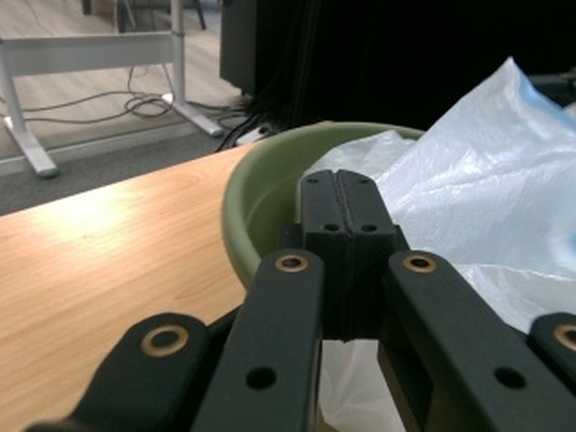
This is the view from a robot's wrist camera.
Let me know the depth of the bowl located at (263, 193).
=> 24.1 cm
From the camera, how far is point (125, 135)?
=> 184.6 cm
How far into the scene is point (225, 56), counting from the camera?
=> 215.6 cm
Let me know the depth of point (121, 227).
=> 45.3 cm
